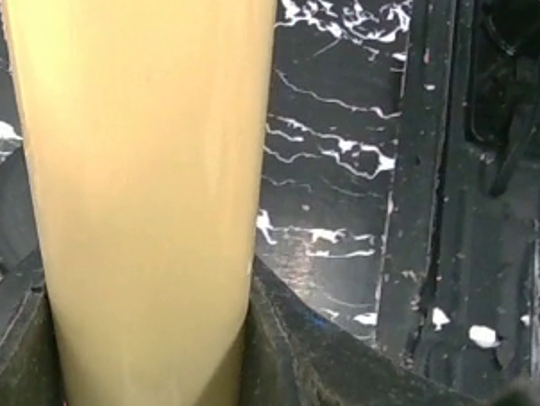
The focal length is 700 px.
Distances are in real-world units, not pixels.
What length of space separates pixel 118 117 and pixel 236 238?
0.091 feet

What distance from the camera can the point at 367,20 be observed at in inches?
20.28

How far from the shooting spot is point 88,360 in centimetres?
10.5

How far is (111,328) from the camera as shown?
0.099 metres

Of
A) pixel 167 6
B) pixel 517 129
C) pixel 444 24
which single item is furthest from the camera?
pixel 444 24

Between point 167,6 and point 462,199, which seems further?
point 462,199

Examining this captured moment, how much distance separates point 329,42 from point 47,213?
431 mm

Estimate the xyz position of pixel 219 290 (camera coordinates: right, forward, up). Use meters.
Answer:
(-0.007, 0.101, -0.012)

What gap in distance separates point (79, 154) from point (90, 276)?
0.065 ft

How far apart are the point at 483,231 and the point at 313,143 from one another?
0.406 feet

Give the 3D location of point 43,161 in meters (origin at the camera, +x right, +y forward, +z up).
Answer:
(-0.029, 0.087, 0.005)

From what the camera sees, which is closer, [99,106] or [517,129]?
[99,106]

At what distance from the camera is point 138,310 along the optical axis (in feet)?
0.318

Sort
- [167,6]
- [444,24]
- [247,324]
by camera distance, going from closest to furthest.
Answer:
[167,6] < [247,324] < [444,24]

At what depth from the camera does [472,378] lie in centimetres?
44.7

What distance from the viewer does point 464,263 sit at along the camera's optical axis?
0.472 meters

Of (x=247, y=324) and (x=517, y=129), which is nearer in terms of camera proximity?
(x=247, y=324)

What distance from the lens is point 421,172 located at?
0.491 metres

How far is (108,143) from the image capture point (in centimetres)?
8.1

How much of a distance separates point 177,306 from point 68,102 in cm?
3.4

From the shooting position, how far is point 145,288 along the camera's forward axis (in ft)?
0.311

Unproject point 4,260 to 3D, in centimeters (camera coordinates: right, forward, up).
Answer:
(-15.4, 39.1, -3.4)

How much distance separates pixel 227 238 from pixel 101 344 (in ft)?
0.083
